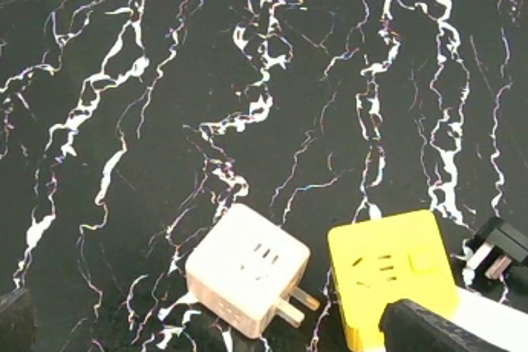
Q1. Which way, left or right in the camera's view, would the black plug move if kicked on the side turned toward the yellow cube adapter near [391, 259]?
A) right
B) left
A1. A)

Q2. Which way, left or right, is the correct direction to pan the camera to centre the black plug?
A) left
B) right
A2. B)

